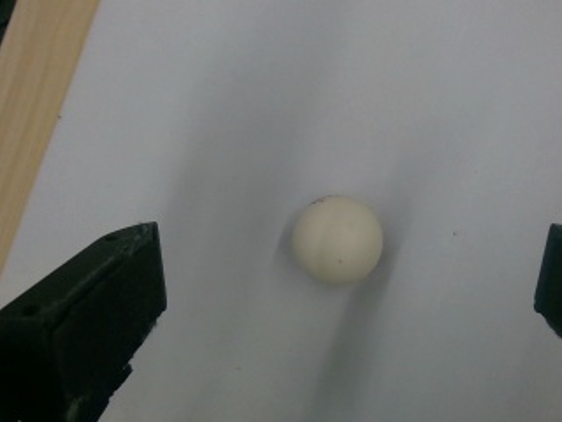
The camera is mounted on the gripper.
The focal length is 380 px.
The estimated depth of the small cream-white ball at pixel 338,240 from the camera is 0.16 meters.
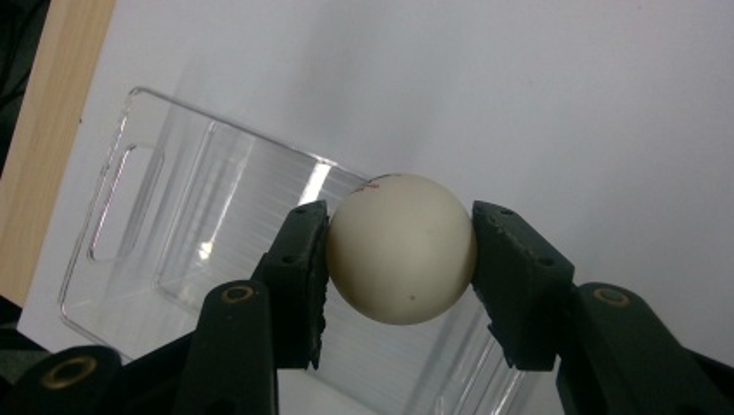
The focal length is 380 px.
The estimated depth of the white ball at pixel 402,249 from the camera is 0.08 meters.
